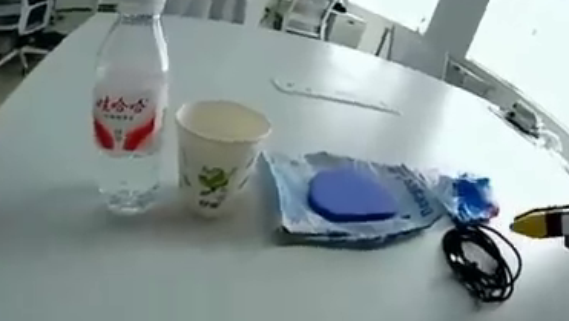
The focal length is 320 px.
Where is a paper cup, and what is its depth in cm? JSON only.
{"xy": [215, 148], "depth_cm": 21.8}
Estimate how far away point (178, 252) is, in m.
0.235
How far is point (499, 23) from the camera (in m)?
2.086
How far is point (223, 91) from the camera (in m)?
0.482
